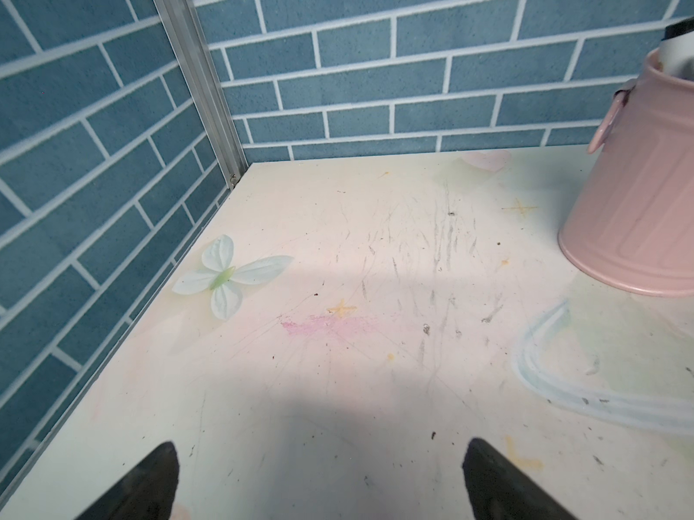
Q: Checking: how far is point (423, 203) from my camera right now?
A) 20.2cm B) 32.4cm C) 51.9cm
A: B
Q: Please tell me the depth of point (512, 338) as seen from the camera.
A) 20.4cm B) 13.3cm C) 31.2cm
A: A
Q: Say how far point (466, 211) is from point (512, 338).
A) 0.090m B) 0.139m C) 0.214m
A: B
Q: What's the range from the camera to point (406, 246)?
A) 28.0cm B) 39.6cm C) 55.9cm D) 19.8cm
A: A
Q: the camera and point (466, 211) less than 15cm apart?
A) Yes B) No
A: B
